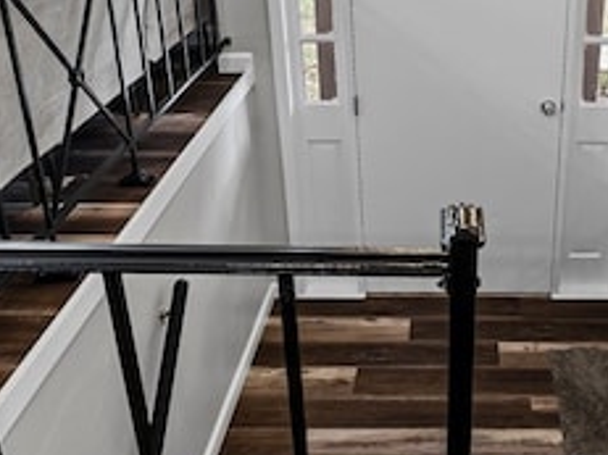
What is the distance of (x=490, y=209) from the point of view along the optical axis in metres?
3.73

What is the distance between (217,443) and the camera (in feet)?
11.1

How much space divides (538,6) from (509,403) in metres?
1.75

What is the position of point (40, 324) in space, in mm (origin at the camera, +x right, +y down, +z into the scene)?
(-593, 214, 2031)

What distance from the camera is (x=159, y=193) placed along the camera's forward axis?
262cm

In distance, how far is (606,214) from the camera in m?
3.66

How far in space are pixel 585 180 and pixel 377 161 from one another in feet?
3.35

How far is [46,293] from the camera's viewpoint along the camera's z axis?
2.16 meters

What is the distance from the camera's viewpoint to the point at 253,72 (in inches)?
142

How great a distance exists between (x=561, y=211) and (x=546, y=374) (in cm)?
79

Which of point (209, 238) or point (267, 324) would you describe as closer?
point (209, 238)

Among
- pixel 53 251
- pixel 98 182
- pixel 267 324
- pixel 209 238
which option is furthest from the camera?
pixel 267 324

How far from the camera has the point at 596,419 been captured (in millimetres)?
3212

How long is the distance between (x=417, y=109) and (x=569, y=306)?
1.31 metres

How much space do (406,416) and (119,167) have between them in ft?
5.21

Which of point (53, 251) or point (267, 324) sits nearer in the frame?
point (53, 251)

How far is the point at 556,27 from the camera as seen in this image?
3.23 m

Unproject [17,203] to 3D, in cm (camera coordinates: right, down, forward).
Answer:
(-84, -9, 258)

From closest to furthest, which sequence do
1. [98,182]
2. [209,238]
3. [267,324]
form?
1. [98,182]
2. [209,238]
3. [267,324]

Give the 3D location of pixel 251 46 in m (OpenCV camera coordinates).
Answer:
(-0.22, -0.84, 3.59)

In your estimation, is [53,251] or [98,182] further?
[98,182]

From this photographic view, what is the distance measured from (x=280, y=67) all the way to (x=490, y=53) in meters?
0.97

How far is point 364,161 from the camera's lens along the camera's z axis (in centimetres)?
374
